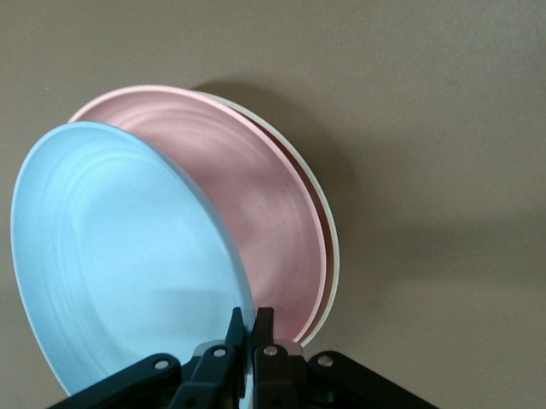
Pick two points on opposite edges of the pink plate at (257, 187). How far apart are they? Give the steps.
True span ≈ 17.7 cm
Edges: (133, 87), (332, 296)
Span in pixels = √((332 - 133)² + (296 - 87)²) = 289 px
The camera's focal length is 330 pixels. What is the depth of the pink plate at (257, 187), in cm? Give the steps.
Distance = focal length · true span / span in pixels = 330 · 17.7 / 289 = 20.2 cm
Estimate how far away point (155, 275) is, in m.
0.203
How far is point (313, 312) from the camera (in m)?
0.202
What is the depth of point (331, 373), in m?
0.102
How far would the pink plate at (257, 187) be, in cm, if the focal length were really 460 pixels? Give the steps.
Distance = focal length · true span / span in pixels = 460 · 17.7 / 289 = 28.2 cm
